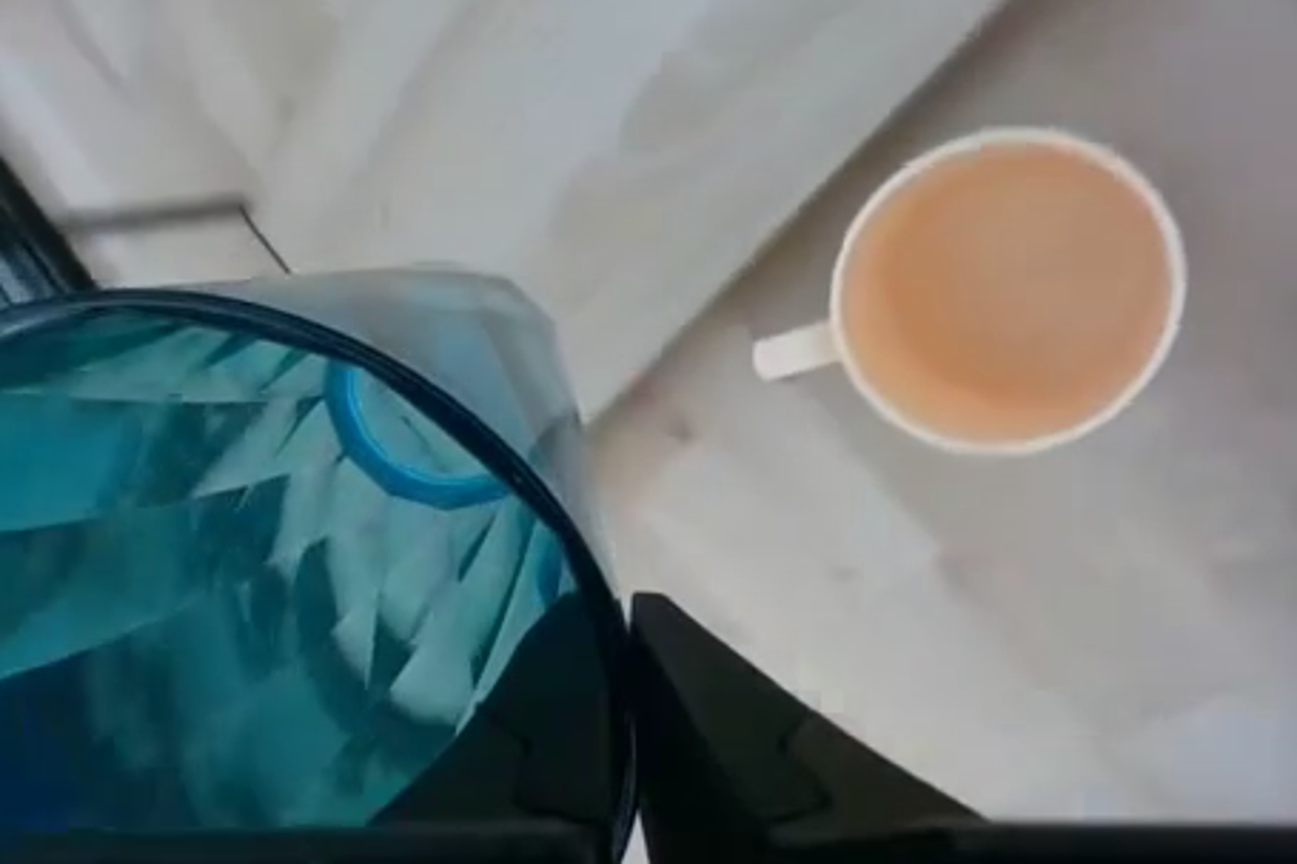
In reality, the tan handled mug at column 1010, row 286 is 8.5 centimeters wide.
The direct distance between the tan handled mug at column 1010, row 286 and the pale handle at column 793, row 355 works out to 6.4 centimeters.
